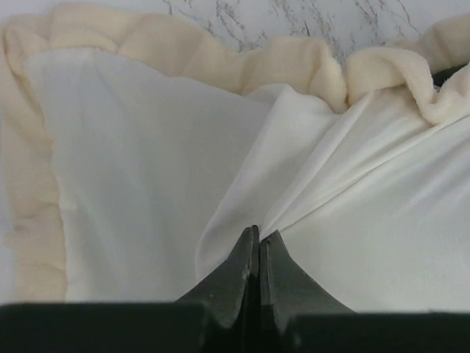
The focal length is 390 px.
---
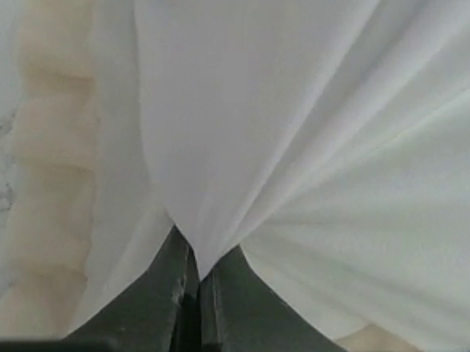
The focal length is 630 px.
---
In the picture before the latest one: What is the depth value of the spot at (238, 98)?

about 27.6 cm

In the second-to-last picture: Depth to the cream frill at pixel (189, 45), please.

about 30.1 cm

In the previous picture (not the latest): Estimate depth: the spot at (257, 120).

about 26.6 cm

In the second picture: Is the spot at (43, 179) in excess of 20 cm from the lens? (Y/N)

Y

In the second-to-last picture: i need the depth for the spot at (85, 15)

about 29.2 cm

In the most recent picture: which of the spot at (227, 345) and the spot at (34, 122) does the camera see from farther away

the spot at (34, 122)

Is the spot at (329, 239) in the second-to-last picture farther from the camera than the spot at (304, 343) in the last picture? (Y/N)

Y

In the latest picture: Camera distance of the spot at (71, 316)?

about 27.8 cm

